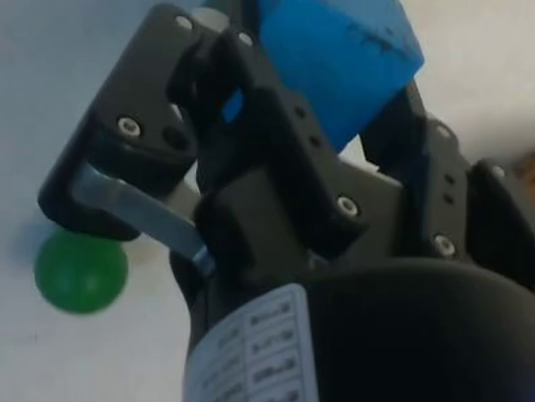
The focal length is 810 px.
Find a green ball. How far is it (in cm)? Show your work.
Pixel: (79, 270)
Opposite edges: (34, 265), (125, 283)
Apparent size = √((125 - 34)² + (283 - 265)²) = 93 px
Physical size ≈ 4.2 cm
Distance from the camera = focal length · physical size / apparent size = 810 · 4.2 / 93 = 36.6 cm
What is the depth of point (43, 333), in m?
0.446
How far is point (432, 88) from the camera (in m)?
0.357
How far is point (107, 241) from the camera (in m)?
0.374
